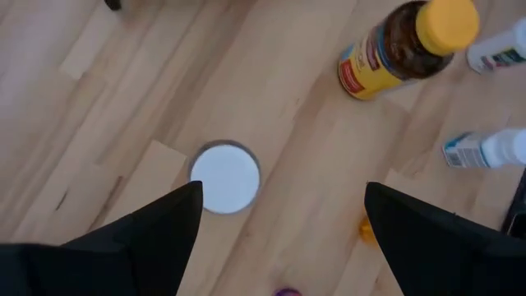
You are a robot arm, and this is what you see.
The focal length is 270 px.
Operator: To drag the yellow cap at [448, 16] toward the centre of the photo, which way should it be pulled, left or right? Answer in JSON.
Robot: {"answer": "left"}
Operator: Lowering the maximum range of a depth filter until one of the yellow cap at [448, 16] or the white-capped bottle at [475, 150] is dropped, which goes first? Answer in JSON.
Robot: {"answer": "the white-capped bottle"}
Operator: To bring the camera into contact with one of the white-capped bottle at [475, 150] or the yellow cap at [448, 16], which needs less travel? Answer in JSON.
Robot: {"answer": "the yellow cap"}
